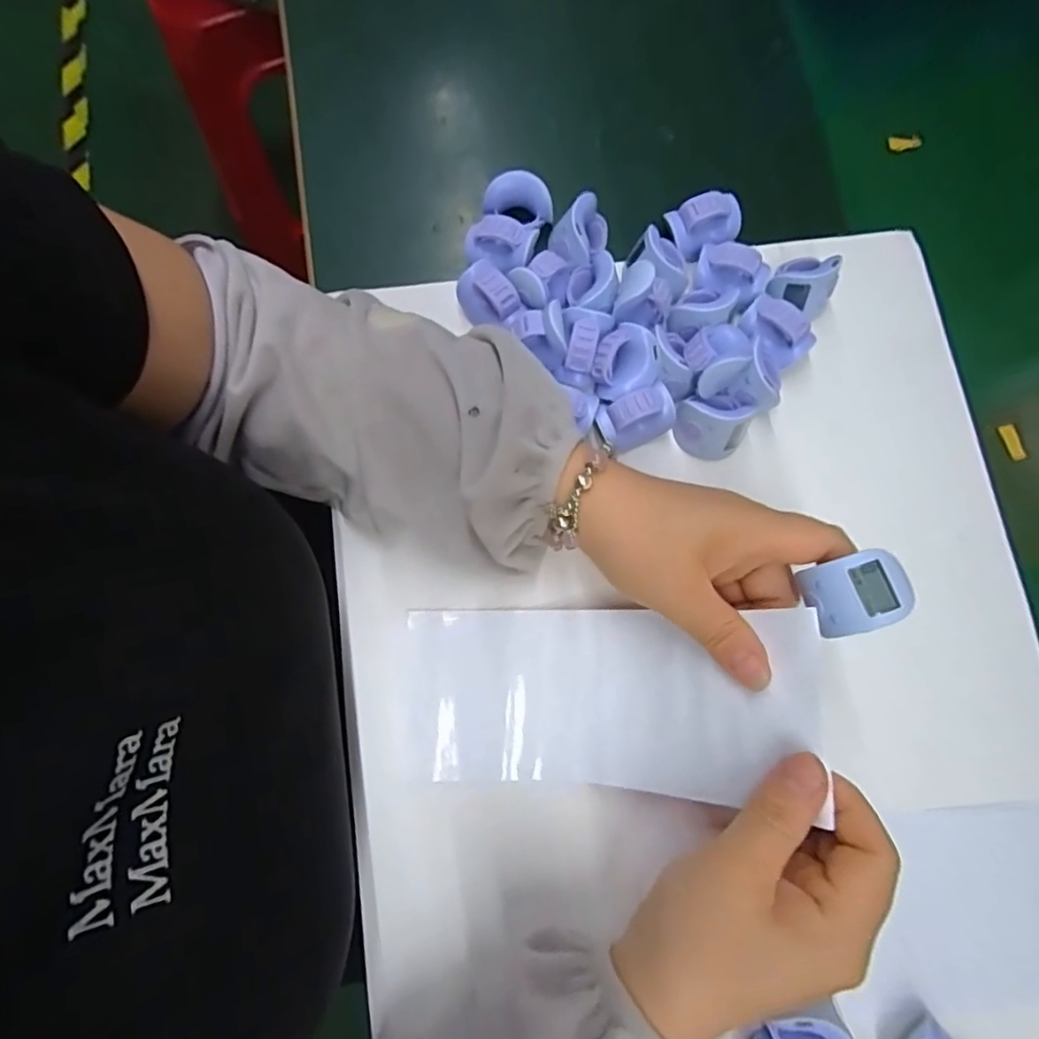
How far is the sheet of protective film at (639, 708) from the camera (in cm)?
29.6
